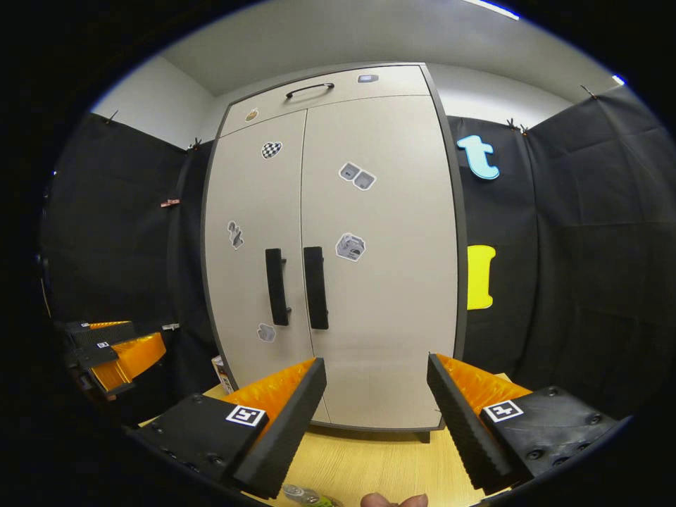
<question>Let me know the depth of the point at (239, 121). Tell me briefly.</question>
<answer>The depth is 44.4cm.</answer>
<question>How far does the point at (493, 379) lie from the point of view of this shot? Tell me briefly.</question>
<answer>Around 7.8cm.</answer>
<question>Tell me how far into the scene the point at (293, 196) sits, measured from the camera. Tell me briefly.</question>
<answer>Approximately 38.3cm.</answer>
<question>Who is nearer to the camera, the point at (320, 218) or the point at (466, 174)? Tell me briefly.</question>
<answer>The point at (320, 218).</answer>
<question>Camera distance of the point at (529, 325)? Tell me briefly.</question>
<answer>It's roughly 76.6cm from the lens.</answer>
